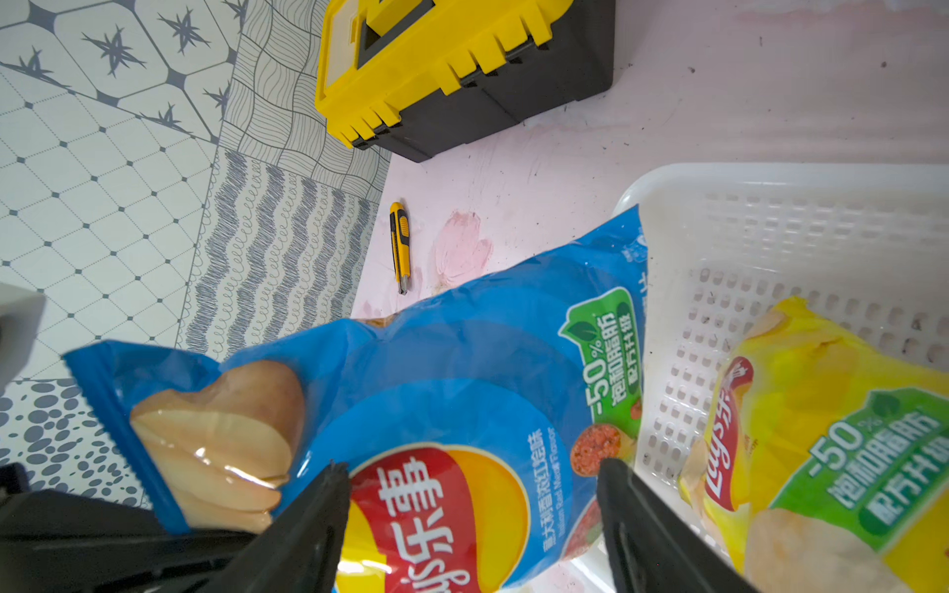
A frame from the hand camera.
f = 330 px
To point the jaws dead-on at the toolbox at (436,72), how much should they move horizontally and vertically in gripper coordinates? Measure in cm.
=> Left by 3.6 centimeters, then up by 12.0 centimeters
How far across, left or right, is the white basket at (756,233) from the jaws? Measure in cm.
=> Right by 19.8 centimeters
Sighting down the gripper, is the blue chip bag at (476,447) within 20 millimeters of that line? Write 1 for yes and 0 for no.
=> 1
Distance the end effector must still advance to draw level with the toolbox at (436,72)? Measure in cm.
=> 31.4 centimeters
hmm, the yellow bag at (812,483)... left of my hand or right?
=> Right
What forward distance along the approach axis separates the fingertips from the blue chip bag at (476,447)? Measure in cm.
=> 1.8 centimeters
